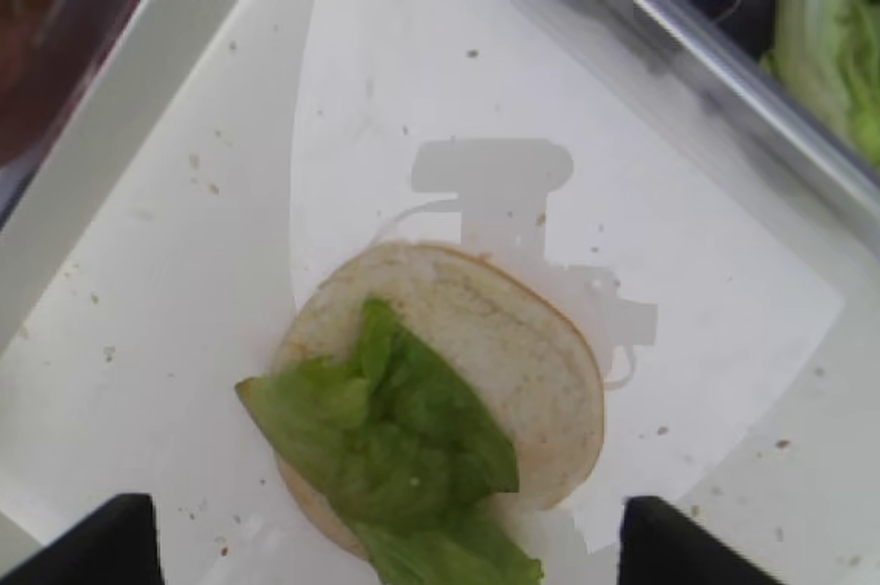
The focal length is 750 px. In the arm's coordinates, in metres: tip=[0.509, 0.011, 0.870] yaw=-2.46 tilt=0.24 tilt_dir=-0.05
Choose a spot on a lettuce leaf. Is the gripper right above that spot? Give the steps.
Lettuce leaf: pixel (384, 430)
Spot straight below the gripper: (438, 416)
Gap right in the picture ≈ -0.013 m
Gap up in the picture ≈ -0.003 m
Picture right, in the arm's axes = (cos(yaw), sin(yaw)) = (cos(-2.46), sin(-2.46)) = (-0.777, -0.630)
Picture up, in the arm's axes = (-sin(yaw), cos(yaw)) = (0.630, -0.777)
Move = gap right · picture right + gap up · picture up = -0.013 · (-0.777, -0.630) + (-0.003) · (0.630, -0.777) = (0.008, 0.011) m
Goal = tip + move = (0.509, 0.011) + (0.008, 0.011) = (0.517, 0.022) m
Length of the move = √(0.008² + 0.011²) = 0.014 m
Lined up (within 0.02 m)? 0.014 < 0.02, so yes
